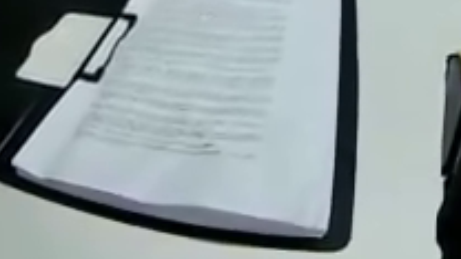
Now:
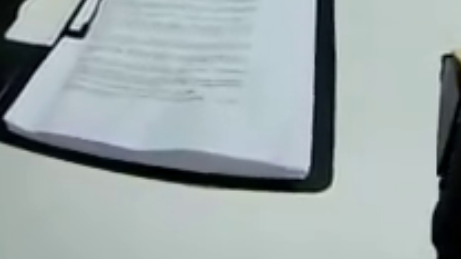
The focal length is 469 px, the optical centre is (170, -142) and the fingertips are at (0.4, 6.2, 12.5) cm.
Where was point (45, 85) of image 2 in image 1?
[56, 130]
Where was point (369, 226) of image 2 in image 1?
out of view
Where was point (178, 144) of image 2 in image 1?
[193, 199]
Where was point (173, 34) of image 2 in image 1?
[192, 83]
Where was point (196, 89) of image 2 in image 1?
[213, 143]
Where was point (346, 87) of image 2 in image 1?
[368, 143]
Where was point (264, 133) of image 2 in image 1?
[283, 191]
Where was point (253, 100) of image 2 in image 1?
[272, 156]
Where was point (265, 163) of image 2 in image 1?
[282, 221]
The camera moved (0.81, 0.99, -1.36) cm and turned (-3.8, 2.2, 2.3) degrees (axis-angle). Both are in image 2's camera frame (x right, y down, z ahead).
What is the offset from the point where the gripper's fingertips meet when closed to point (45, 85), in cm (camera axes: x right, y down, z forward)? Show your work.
Same point in image 1: (56, 130)
Lens distortion: too large to triangulate
Depth ≈ 32.6 cm
Right of the camera ≈ -9.8 cm
Down from the camera ≈ 17.8 cm
From the fingertips = (right, down, depth) - fingertips = (-9.8, 17.8, 32.6) - (0.4, 6.2, 12.5) = (-10.2, 11.6, 20.1) cm
If I closed now, would that point be between the fingertips? no
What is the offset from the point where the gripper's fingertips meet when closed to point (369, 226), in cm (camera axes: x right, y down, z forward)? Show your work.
Same point in image 1: out of view, so can't triangulate
Depth ≈ 18.7 cm
Right of the camera ≈ 11.3 cm
Down from the camera ≈ 21.1 cm
From the fingertips = (right, down, depth) - fingertips = (11.3, 21.1, 18.7) - (0.4, 6.2, 12.5) = (10.9, 14.9, 6.2) cm
If I closed now, would that point be between the fingertips? no
